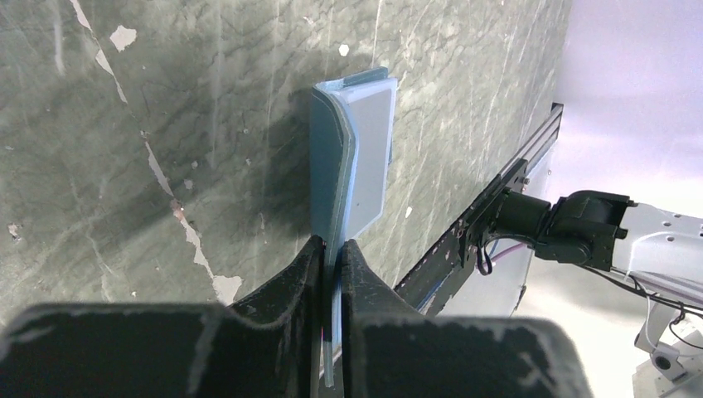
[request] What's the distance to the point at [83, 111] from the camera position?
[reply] Estimated at 12.0cm.
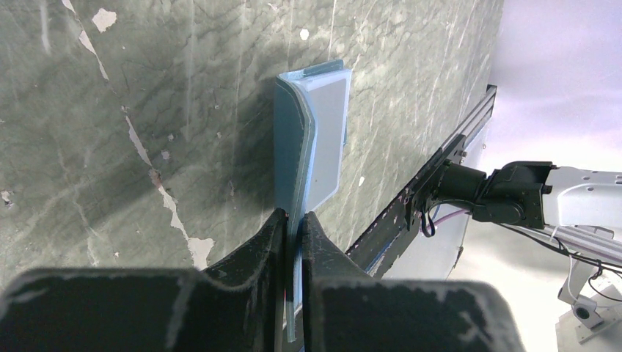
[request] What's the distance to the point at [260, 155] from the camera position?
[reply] Estimated at 20.1cm.
